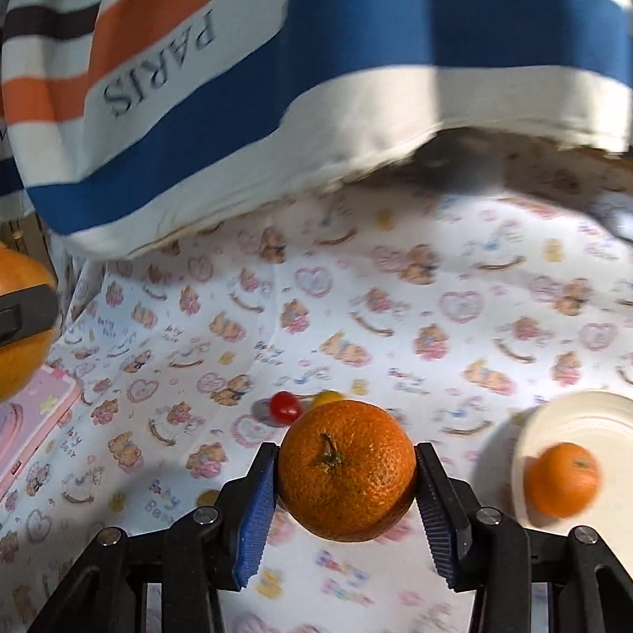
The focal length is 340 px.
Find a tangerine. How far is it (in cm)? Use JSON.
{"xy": [347, 468], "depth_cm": 9.6}
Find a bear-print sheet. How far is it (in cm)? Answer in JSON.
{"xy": [457, 300], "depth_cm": 26.7}
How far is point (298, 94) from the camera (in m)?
0.12
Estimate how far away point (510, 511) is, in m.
0.18
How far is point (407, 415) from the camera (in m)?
0.25
